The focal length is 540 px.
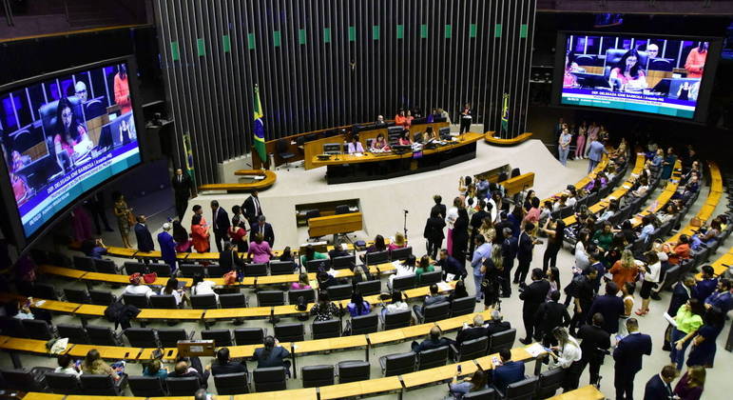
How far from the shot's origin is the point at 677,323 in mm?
7414

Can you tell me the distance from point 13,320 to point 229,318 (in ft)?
10.3

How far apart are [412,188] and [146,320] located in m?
7.81

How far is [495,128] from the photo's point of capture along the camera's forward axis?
67.4ft

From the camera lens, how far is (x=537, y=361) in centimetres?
691

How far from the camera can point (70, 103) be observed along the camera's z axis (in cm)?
982

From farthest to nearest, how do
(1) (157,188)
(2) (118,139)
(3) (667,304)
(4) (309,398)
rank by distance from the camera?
1. (1) (157,188)
2. (2) (118,139)
3. (3) (667,304)
4. (4) (309,398)

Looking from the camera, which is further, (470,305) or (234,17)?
(234,17)

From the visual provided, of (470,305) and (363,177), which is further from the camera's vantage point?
(363,177)

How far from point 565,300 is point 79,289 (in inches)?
357

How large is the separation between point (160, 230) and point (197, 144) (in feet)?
8.78

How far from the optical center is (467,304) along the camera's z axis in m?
8.52

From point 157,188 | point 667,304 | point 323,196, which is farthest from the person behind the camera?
point 157,188

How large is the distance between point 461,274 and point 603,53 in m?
11.2

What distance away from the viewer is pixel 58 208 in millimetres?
9664

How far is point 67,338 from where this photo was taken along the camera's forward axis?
25.7 ft

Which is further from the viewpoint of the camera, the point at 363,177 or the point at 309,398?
the point at 363,177

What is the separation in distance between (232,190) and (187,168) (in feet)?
5.34

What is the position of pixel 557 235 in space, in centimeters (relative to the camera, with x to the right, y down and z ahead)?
(344, 64, 966)

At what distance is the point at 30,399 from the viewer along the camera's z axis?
654 centimetres

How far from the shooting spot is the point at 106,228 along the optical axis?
13.7 meters

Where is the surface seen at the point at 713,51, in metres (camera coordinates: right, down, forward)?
(9.63, -4.10, 14.90)

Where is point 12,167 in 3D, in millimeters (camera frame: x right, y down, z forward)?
(-5402, -501, 8203)
